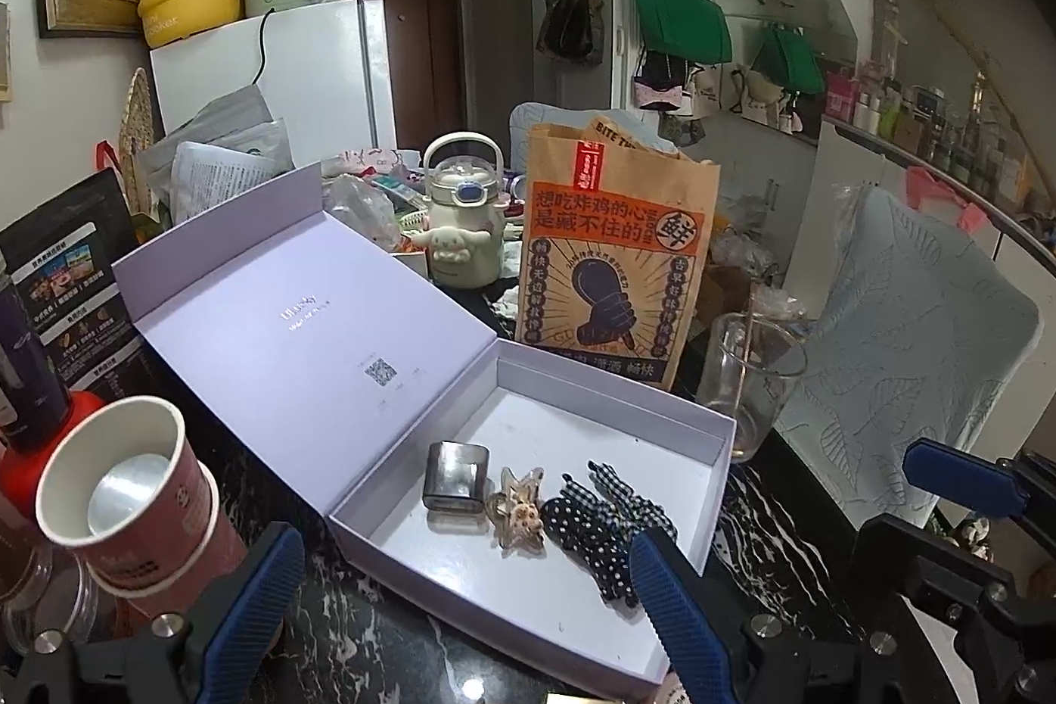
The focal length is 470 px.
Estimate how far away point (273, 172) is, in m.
0.486
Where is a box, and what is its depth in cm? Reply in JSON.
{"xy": [336, 362], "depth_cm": 33.9}
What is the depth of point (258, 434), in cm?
28.9
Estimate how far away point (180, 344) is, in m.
0.302
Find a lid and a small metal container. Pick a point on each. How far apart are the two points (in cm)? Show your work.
Lid: pixel (290, 341), depth ~ 33.5 cm
Small metal container: pixel (454, 484), depth ~ 32.3 cm
Gap in the image plane ~ 16.3 cm
Depth gap = 33.5 - 32.3 = 1.2 cm
Straight-line distance = sqrt(gap in the image plane**2 + depth gap**2) = sqrt(16.3**2 + 1.2**2) = 16.3 cm
